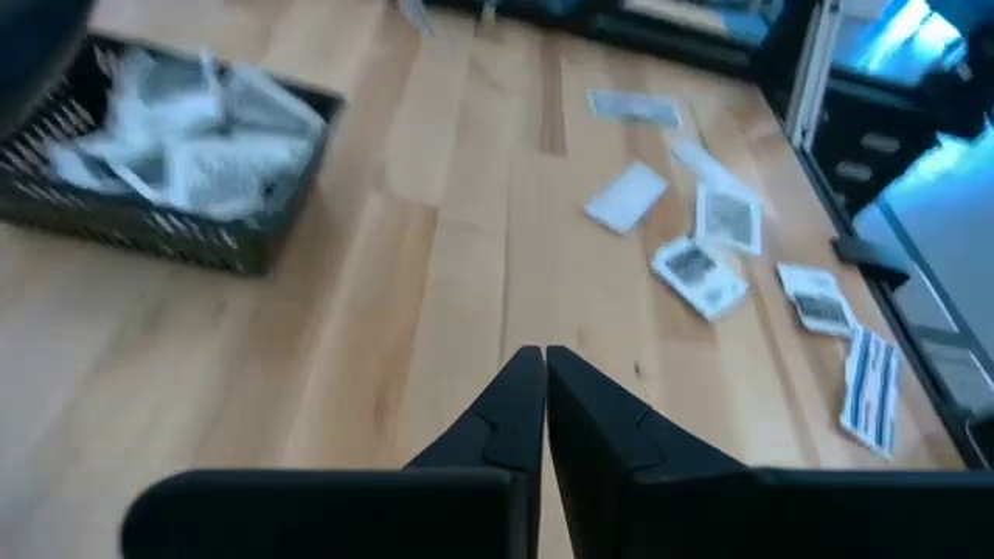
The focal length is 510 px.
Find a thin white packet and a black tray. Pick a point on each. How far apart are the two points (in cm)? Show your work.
Thin white packet: pixel (705, 281), depth ≈ 32.9 cm
Black tray: pixel (236, 247), depth ≈ 22.9 cm
Gap in the image plane ≈ 25.6 cm
Depth gap = 32.9 - 22.9 = 10.0 cm
Straight-line distance = sqrt(gap in the image plane^2 + depth gap^2) = sqrt(25.6^2 + 10.0^2) = 27.5 cm
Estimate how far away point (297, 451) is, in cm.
21.0
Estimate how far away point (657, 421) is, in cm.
7.1
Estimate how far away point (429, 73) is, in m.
0.42
